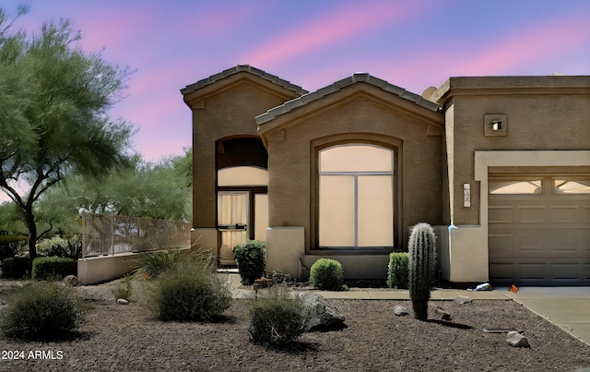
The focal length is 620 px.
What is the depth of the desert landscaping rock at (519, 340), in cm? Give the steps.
Edges: (505, 339), (528, 340)
True span ≈ 30.6 cm
Apparent span = √((528 - 505)² + (340 - 339)²) = 23 px
Depth = focal length × true span / apparent span = 620 × 30.6 / 23 = 824.9 cm
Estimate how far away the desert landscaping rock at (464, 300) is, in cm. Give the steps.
Edges: (455, 300), (472, 300)
True span ≈ 32.9 cm
Apparent span = 472 - 455 = 17 px
Depth = focal length × true span / apparent span = 620 × 32.9 / 17 = 1199.9 cm
